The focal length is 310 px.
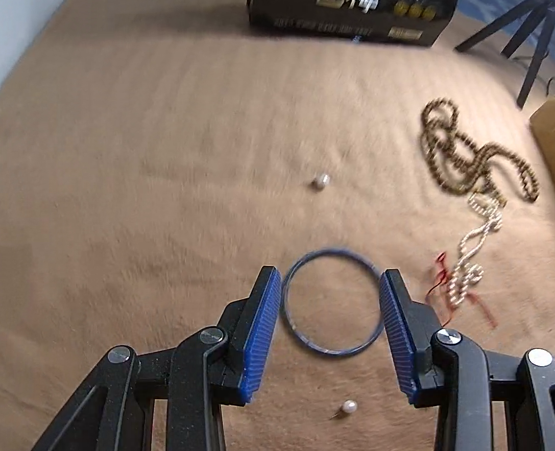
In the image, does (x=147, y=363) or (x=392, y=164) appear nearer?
(x=147, y=363)

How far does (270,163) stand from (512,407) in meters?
0.21

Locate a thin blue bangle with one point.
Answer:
(331,252)

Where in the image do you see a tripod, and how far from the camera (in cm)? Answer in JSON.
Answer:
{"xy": [531, 23], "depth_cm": 26.6}

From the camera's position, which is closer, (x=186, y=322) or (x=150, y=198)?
(x=186, y=322)

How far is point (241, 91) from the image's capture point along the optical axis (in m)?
0.25

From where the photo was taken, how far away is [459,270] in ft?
0.69

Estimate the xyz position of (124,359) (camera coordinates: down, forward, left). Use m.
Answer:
(0.038, 0.075, 0.044)

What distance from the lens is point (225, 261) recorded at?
199 millimetres

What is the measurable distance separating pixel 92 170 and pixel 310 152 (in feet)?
0.56

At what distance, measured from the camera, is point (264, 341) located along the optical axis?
0.09 meters

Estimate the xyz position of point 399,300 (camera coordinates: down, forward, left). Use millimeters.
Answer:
(25, 95, -39)

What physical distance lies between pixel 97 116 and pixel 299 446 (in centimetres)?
28.7

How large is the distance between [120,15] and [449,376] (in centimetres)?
42.7

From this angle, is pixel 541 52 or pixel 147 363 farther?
pixel 541 52

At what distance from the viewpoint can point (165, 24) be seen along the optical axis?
0.28 meters

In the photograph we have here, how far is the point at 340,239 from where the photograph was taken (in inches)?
8.36

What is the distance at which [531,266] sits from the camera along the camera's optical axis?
0.710ft

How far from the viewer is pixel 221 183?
0.22 meters
